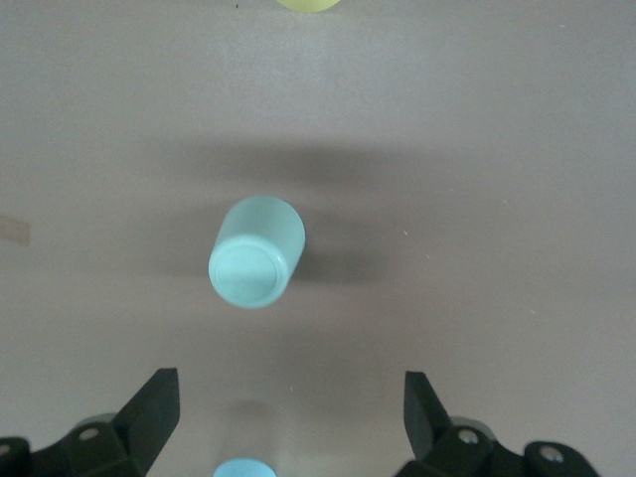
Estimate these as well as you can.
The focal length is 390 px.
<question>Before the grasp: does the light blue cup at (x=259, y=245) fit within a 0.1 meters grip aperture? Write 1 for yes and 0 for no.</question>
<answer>1</answer>
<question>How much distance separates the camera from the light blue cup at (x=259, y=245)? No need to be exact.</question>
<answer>0.26 meters.</answer>
